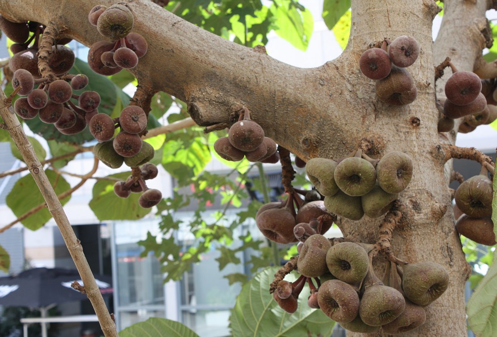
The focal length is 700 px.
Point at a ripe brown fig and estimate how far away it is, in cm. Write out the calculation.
Pixel: (278, 222)
Edges: (270, 239), (291, 195)
Size in the image = √((291 − 270)² + (239 − 195)²) = 49 px
True size ≈ 4.8 cm
Distance from the camera = focal length × true size ÷ size in the image = 700 × 4.8 ÷ 49 = 68.6 cm
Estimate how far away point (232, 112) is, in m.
0.606
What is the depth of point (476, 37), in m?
0.802
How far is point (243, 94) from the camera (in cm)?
61.4
